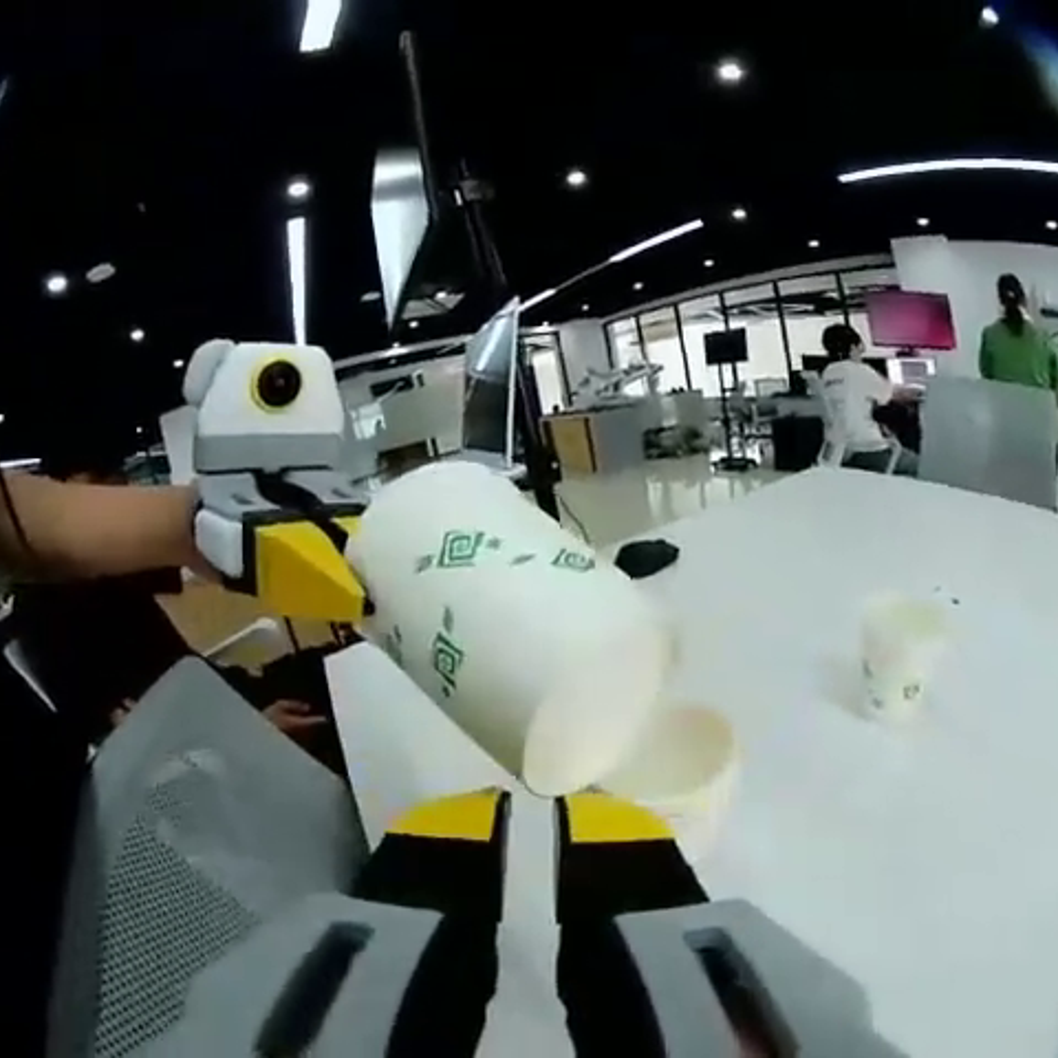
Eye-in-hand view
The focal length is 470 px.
Question: What distance separates the paper cup at (521,633) from the camera, in cm? Return JSON.
Answer: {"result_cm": 9.4}

Question: Find the true width of the paper cup at (521,633). (in cm) Return JSON.
Answer: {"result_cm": 5.3}

